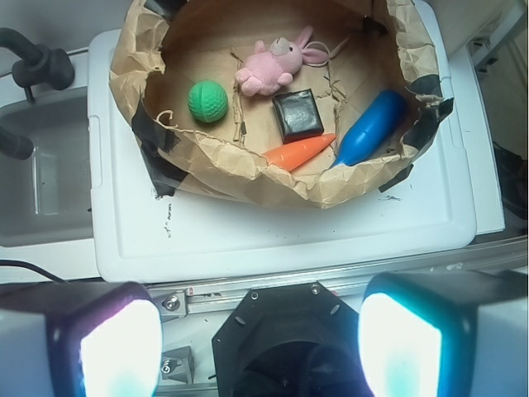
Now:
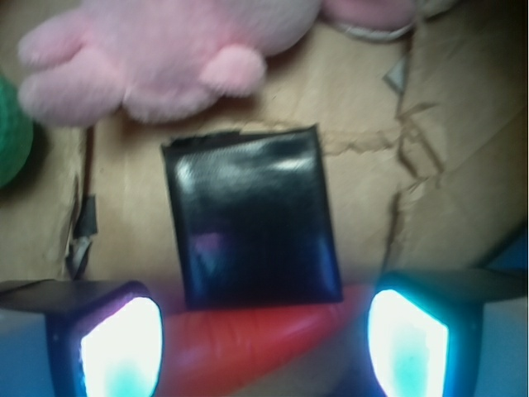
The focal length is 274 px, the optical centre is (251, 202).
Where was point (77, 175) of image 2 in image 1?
[240, 113]
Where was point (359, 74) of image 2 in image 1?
[316, 76]
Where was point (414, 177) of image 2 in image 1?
[338, 101]
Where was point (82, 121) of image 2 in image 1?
[251, 93]
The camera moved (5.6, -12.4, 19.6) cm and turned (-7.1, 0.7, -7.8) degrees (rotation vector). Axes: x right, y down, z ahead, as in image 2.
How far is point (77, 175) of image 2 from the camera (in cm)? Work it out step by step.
In image 1: (240, 113)
Lens distortion: too large to triangulate
Depth ≈ 8.3 cm
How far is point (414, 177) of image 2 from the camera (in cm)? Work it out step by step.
In image 1: (338, 101)
Lens distortion: small
Without the rotation = (338, 101) rotated by (7.1, -0.7, 7.8) degrees = (355, 75)
Parallax in y = 75 - 177 = -102 px
Pixels from centre = 75 - 202 = -127 px
Depth = (focal length * move down - pixels from centre * move ahead) / parallax = (274 * (-12.4) - (-127) * 19.6) / (-102) = (-3397.6 - (-2489.2)) / (-102) = -908.4 / (-102) = 8.9 cm
